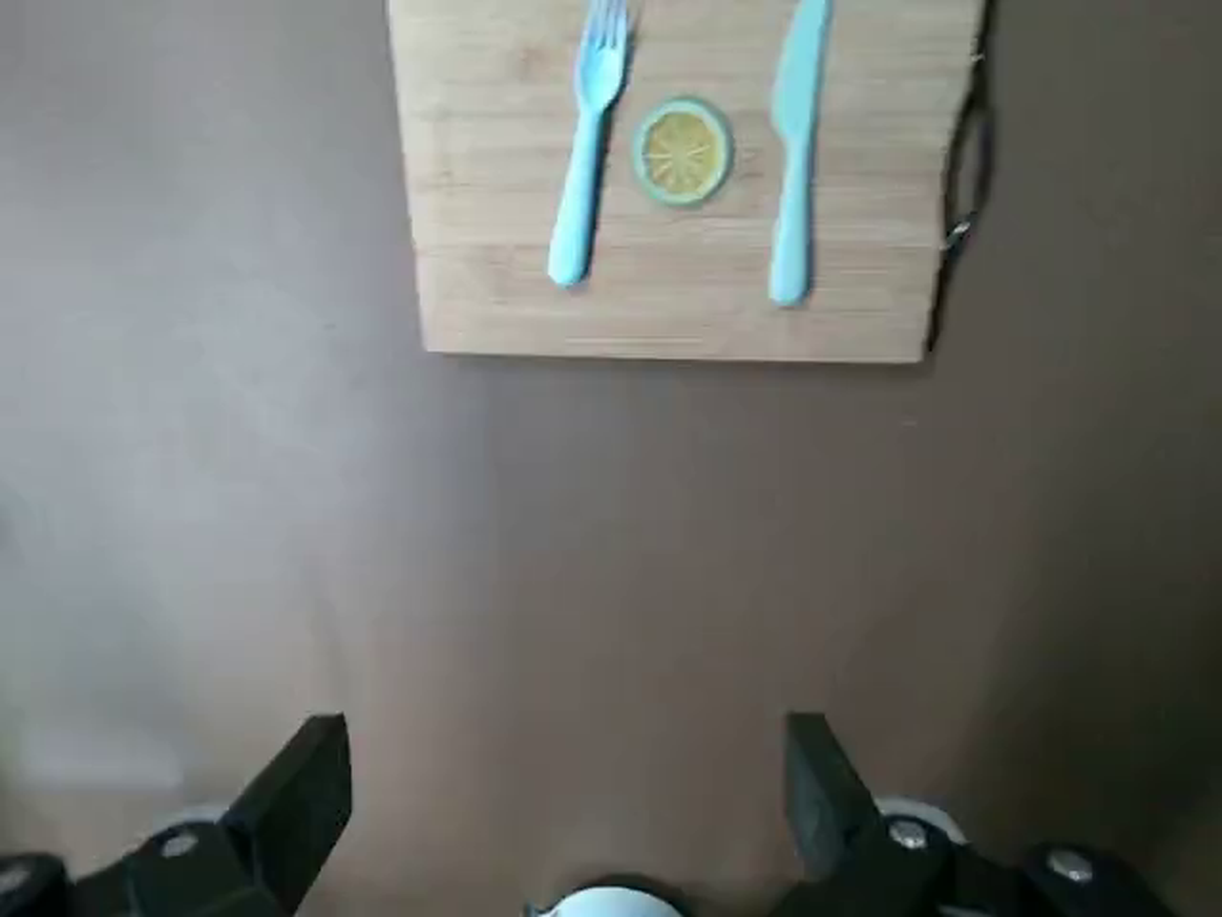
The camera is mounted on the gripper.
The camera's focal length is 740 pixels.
Between the pale blue-green plastic knife at pixel column 795, row 142 and the pale blue-green plastic fork at pixel column 583, row 136, how far is it?
approx. 12.6 centimetres

check: width of the yellow lemon slice < 4 centimetres? (yes/no)
no

Need depth of the rectangular wooden cutting board from the camera.
approx. 49.0 centimetres

